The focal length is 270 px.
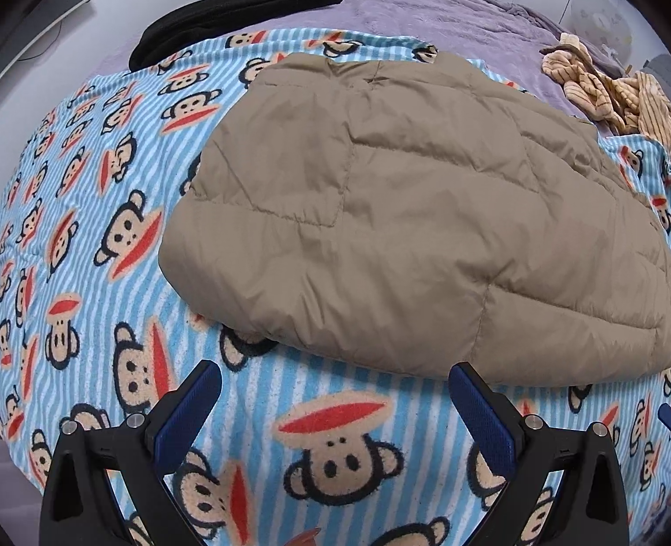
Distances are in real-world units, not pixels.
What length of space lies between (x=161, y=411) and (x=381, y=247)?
11.4cm

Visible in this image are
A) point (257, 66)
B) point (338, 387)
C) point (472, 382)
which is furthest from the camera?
point (257, 66)

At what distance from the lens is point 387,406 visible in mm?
156

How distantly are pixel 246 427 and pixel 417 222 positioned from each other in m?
0.16

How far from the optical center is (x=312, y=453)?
0.14 metres

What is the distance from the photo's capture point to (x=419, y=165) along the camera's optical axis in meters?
0.14

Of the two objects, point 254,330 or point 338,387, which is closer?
point 254,330

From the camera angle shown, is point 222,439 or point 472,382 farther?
point 222,439

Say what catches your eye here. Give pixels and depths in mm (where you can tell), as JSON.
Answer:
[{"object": "black garment", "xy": [233, 9]}, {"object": "monkey-print blanket", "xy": [87, 203]}, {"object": "tan quilted jacket", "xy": [397, 203], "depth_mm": 135}, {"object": "purple bedspread", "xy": [441, 14]}, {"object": "yellow striped garment", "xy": [616, 93]}]

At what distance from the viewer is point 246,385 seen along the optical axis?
0.515 feet

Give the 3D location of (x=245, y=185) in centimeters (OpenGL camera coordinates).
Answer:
(-5.7, 5.5, -15.9)

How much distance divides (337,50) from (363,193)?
0.29 meters

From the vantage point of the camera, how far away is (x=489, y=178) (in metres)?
0.13

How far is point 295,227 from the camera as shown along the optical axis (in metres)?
0.15

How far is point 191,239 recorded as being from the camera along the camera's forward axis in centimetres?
14.1

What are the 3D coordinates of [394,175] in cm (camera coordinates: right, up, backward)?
(3.2, 5.4, -14.0)

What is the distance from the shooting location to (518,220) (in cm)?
11.8

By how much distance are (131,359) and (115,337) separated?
2.7 cm
